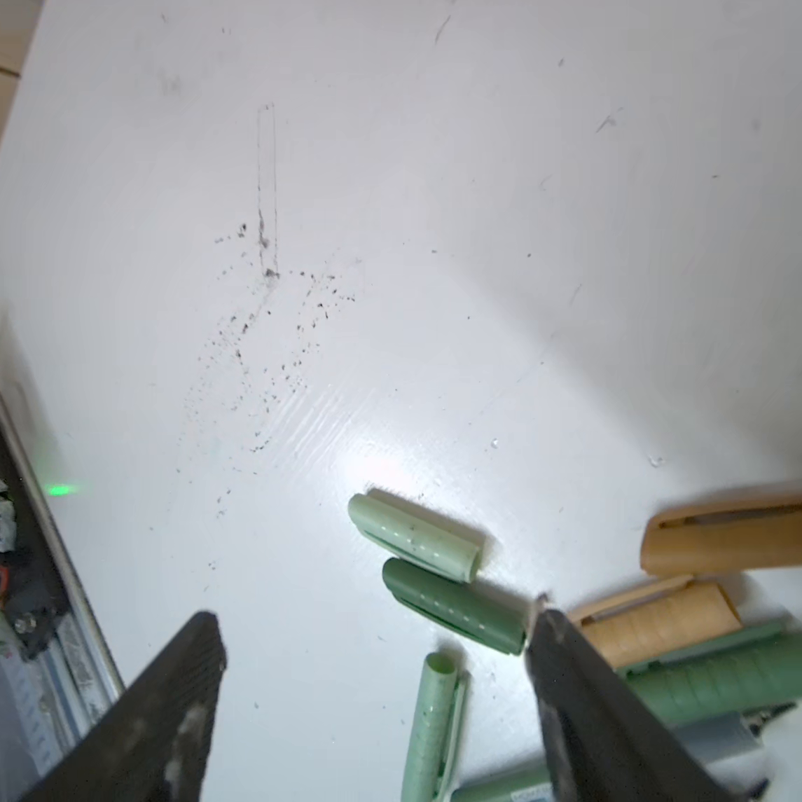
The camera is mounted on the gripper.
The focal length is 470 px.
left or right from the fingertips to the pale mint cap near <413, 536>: Right
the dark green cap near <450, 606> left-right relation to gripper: Right
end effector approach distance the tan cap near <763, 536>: 1.4 inches
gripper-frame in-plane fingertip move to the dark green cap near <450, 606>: Right 1.2 inches; down 2.7 inches
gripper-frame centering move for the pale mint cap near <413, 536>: Right 0.7 inches; down 2.1 inches
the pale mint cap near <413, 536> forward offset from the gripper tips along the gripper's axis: 3.1 inches
